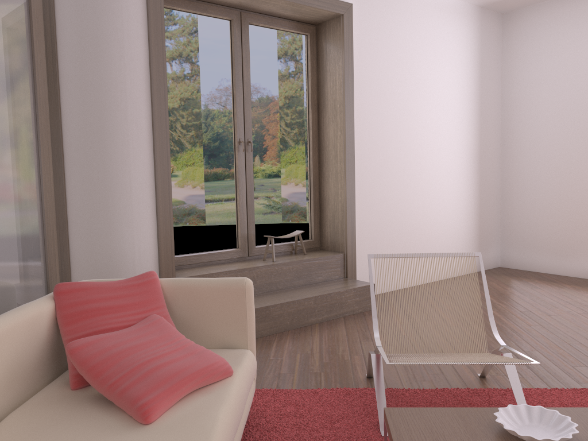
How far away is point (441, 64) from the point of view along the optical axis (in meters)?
5.76

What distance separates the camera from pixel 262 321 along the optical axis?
3.97 metres

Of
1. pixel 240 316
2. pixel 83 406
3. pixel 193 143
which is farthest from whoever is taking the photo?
pixel 193 143

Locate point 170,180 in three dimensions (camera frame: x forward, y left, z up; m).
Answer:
(3.84, 0.93, 0.31)

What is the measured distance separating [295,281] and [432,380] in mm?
1845

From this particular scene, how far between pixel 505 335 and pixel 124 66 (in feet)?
11.3

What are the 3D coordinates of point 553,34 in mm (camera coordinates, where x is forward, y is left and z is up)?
(5949, -3036, 2170)

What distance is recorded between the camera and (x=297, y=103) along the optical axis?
5029 millimetres

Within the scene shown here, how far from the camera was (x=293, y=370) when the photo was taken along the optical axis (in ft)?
10.7

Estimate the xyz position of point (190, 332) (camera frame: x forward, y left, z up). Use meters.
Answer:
(2.47, 0.50, -0.54)

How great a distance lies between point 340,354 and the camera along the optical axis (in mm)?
3558

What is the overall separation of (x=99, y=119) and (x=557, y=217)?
518 centimetres

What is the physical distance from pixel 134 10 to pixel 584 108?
4.89 meters

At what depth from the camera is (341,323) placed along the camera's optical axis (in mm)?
4297

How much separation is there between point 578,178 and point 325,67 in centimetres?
323

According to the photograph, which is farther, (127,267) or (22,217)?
(127,267)

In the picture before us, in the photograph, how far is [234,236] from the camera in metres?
4.67

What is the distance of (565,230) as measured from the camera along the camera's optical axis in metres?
5.99

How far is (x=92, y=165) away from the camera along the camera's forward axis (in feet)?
12.1

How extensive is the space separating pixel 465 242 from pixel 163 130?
402cm

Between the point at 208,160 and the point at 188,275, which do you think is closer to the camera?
the point at 188,275

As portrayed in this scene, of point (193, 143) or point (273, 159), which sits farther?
point (273, 159)

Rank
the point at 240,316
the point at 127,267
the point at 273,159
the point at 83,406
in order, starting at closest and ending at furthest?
the point at 83,406
the point at 240,316
the point at 127,267
the point at 273,159
